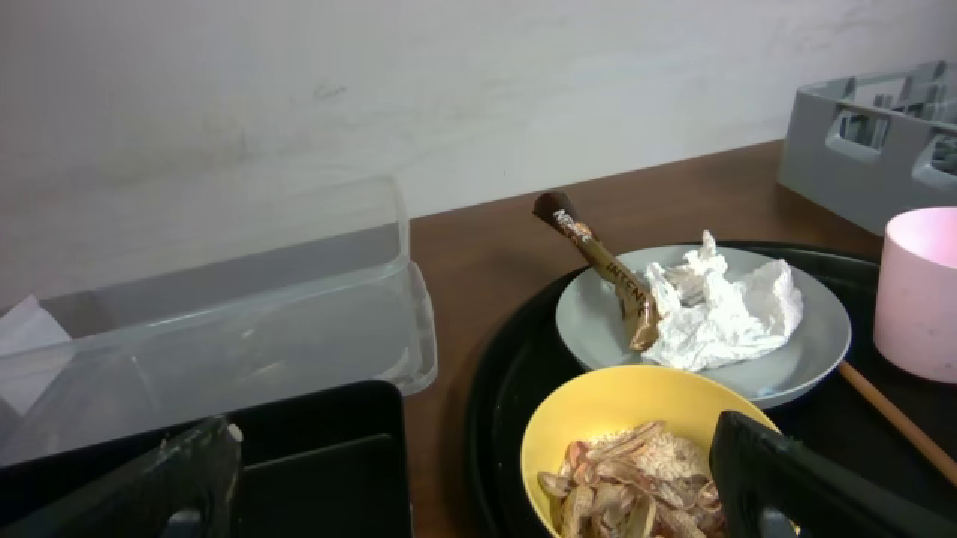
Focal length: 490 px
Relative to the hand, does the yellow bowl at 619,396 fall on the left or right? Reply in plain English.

To reach the yellow bowl at 619,396, the hand has to go right.

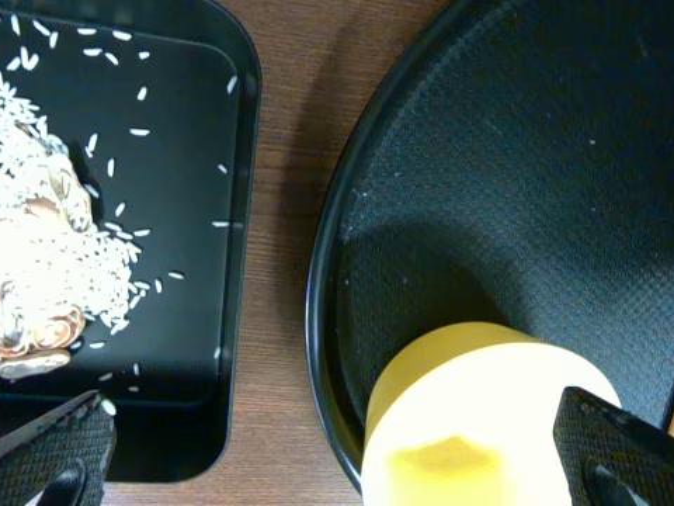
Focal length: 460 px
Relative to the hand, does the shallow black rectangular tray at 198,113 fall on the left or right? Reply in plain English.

To reach the shallow black rectangular tray at 198,113, the hand has to go left.

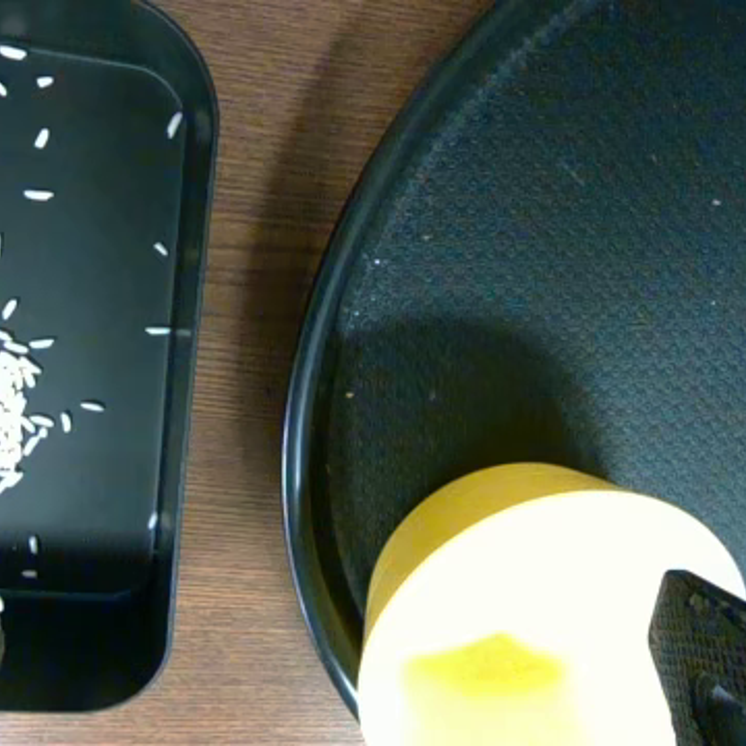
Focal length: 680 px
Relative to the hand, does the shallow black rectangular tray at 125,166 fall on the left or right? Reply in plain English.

To reach the shallow black rectangular tray at 125,166, the hand has to go left.

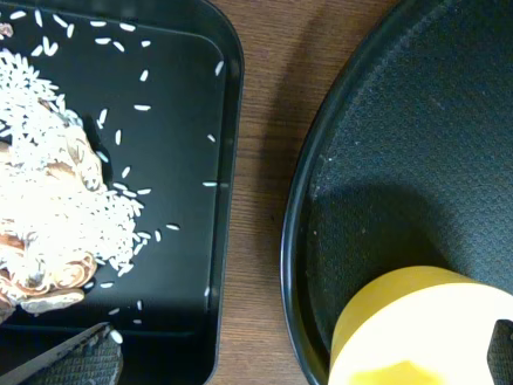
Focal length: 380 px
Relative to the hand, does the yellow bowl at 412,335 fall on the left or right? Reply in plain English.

To reach the yellow bowl at 412,335, the hand has to go right.

